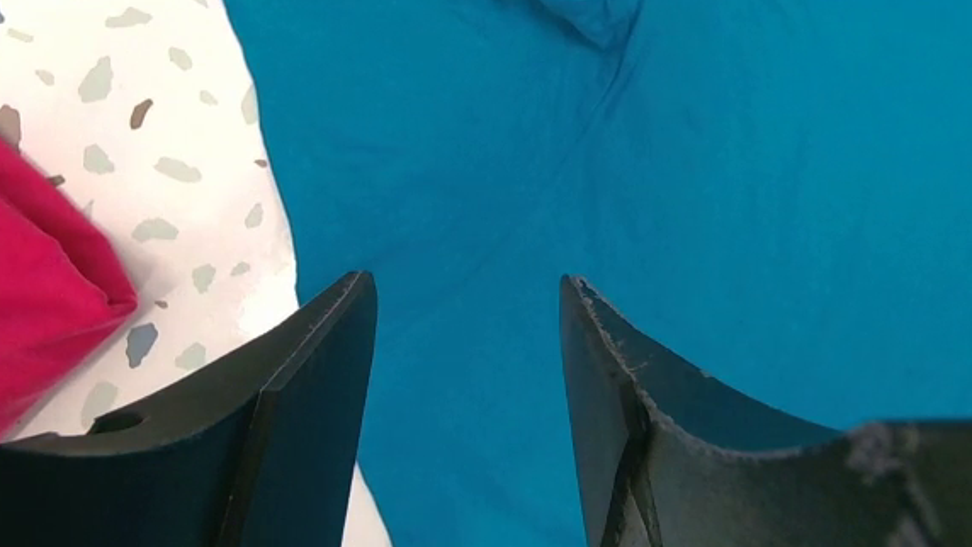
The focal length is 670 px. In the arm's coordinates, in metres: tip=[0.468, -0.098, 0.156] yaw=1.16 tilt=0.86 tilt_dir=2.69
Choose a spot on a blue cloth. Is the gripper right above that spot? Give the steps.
Blue cloth: pixel (772, 136)
Going straight down, the gripper lands at: (463, 238)
Error right in the picture ≈ 0.140 m
Error up in the picture ≈ 0.046 m
Picture right, in the arm's axes = (cos(yaw), sin(yaw)) = (cos(1.16), sin(1.16)) = (0.399, 0.917)
Picture up, in the arm's axes = (-sin(yaw), cos(yaw)) = (-0.917, 0.399)
Move = error right * picture right + error up * picture up = 0.140 * (0.399, 0.917) + 0.046 * (-0.917, 0.399) = (0.014, 0.147) m
New position = tip + move = (0.468, -0.098) + (0.014, 0.147) = (0.482, 0.049) m
Length of the move = sqrt(0.014^2 + 0.147^2) = 0.148 m
Lined up (within 0.02 m)? 0.148 >= 0.02, so no
